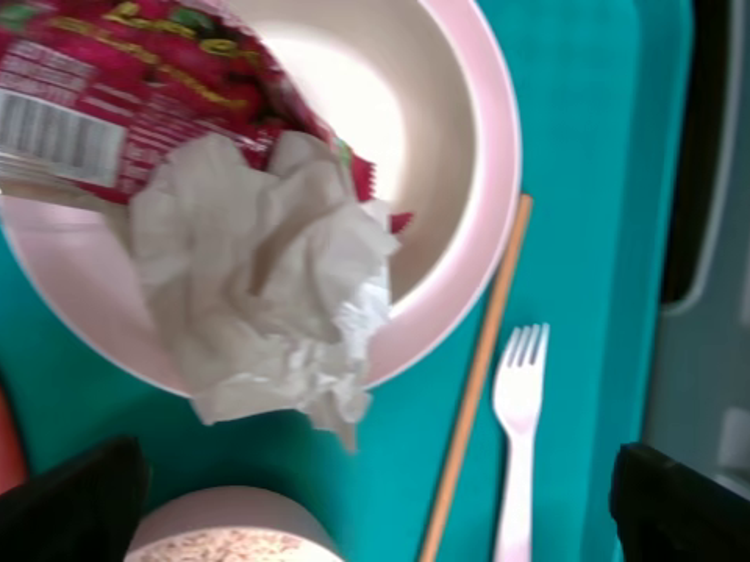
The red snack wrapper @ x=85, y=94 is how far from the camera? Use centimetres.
11.9 centimetres

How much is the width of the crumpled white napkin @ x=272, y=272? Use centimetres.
7.2 centimetres

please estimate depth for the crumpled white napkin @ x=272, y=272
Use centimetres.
12.5 centimetres

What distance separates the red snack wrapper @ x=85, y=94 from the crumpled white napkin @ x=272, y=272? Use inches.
2.4 inches

